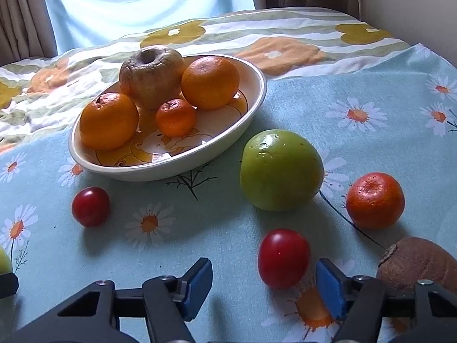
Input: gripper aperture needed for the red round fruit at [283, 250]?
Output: 2.9 centimeters
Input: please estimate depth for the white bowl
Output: 25.9 centimeters
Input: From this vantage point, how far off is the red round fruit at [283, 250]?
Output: 15.6 centimeters
